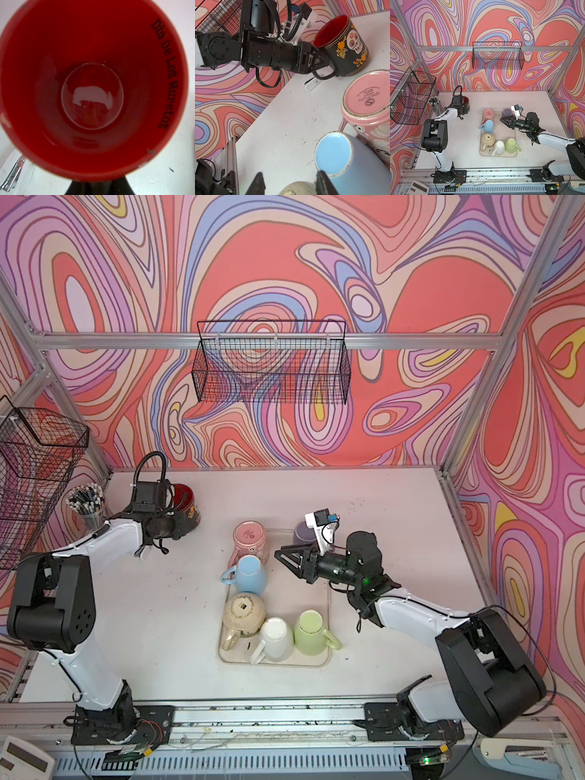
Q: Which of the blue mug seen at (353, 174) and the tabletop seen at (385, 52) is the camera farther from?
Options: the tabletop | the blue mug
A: the tabletop
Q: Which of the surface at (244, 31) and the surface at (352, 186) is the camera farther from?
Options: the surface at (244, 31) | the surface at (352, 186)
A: the surface at (244, 31)
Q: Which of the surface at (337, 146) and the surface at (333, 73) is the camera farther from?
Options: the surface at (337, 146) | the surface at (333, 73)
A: the surface at (333, 73)
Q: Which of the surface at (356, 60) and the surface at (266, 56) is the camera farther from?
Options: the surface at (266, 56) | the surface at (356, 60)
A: the surface at (356, 60)
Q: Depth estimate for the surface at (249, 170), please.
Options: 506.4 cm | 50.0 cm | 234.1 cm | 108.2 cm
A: 50.0 cm
